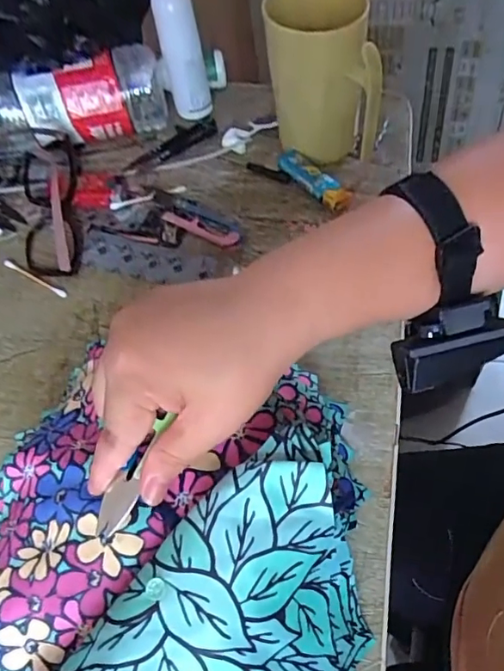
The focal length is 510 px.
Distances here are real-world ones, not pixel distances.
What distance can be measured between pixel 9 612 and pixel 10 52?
454 mm

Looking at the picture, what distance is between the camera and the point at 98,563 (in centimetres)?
25.0

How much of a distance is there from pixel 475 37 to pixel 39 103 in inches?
43.77

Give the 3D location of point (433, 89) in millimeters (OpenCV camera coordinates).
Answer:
(438, -530, 1372)

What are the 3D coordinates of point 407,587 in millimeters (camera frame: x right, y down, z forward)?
(146, 239, 421)

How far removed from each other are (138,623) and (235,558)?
5.2 cm

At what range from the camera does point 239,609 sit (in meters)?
0.21

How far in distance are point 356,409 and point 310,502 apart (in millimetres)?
150

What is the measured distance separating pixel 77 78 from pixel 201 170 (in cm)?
12.2

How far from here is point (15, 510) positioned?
0.928ft

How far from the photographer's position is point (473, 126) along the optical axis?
4.668ft

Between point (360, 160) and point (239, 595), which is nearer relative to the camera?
point (239, 595)

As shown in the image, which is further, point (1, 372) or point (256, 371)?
point (1, 372)

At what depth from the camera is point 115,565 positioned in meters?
0.25

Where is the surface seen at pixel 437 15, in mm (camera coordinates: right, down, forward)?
(415, -636, 1310)

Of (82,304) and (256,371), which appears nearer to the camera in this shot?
(256,371)

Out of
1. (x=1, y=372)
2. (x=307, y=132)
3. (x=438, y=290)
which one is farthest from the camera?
(x=307, y=132)

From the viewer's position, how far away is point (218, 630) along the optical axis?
206 mm

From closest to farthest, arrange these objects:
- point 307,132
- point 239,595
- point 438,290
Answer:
point 239,595, point 438,290, point 307,132

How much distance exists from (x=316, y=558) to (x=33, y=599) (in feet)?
0.49

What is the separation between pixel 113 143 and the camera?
1.964 ft

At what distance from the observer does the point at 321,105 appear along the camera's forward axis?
54.4 centimetres

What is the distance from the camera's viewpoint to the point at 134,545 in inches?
9.73
